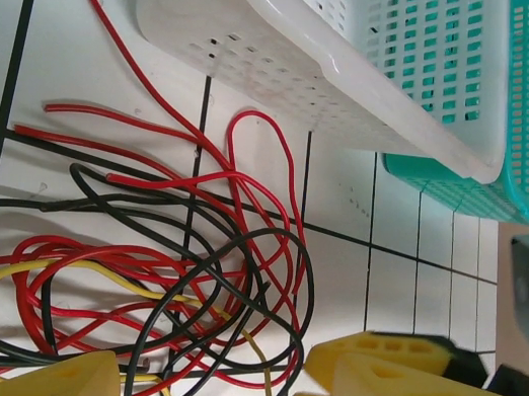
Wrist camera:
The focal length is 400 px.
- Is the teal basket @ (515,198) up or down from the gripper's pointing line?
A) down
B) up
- A) down
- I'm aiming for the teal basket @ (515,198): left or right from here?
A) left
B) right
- B) right
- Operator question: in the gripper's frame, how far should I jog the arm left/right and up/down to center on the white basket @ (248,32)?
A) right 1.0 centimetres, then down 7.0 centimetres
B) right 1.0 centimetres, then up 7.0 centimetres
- B) right 1.0 centimetres, then up 7.0 centimetres
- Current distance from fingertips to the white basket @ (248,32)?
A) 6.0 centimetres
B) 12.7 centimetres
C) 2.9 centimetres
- B) 12.7 centimetres
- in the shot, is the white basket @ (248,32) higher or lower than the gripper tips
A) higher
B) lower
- A) higher
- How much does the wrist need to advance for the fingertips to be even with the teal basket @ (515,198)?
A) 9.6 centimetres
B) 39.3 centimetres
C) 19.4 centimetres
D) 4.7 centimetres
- C) 19.4 centimetres
